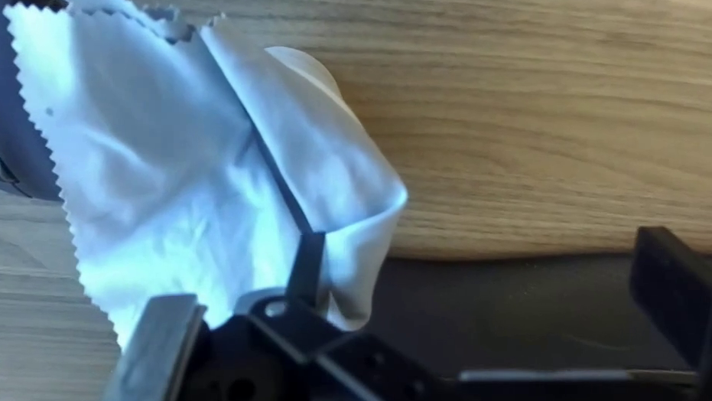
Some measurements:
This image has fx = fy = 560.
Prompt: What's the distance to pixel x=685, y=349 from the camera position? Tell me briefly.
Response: From the lens, pixel x=685, y=349 is about 0.133 m away.

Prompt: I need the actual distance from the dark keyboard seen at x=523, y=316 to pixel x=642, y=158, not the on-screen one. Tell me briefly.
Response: The distance separating the dark keyboard seen at x=523, y=316 and pixel x=642, y=158 is roughly 0.099 m.

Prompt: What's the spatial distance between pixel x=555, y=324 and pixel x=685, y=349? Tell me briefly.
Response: Measured in 3D, the distance from pixel x=555, y=324 to pixel x=685, y=349 is 0.159 m.

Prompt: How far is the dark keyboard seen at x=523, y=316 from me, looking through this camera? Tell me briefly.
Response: The dark keyboard seen at x=523, y=316 has a depth from the camera of 0.289 m.

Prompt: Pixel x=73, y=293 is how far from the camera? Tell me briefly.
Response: The z-distance from the camera to pixel x=73, y=293 is 0.314 m.

